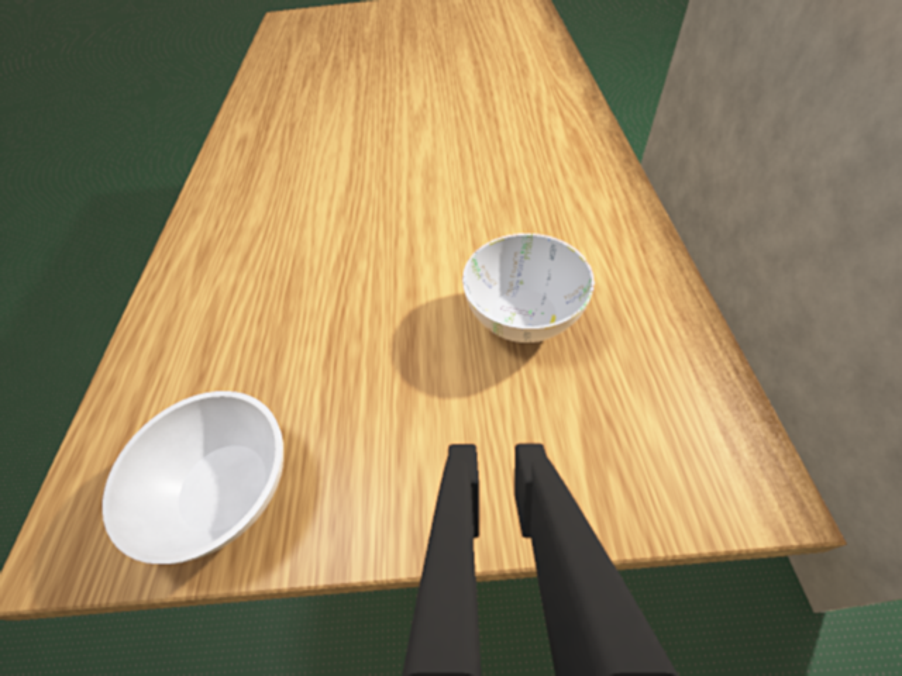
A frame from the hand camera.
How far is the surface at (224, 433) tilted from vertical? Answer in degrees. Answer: 40 deg
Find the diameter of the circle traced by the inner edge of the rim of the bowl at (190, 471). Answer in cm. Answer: 11.0 centimetres
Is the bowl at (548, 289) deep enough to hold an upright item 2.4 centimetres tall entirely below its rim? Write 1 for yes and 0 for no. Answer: 1
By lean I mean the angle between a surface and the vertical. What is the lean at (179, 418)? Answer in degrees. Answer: 20 deg
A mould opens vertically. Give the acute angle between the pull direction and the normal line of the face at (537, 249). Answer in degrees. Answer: 75 deg
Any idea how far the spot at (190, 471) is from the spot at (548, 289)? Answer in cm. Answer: 33.5 centimetres
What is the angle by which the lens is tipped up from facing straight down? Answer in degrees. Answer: 36 deg
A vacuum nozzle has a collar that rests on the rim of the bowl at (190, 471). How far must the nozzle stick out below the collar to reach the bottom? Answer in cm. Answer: 3.9 centimetres
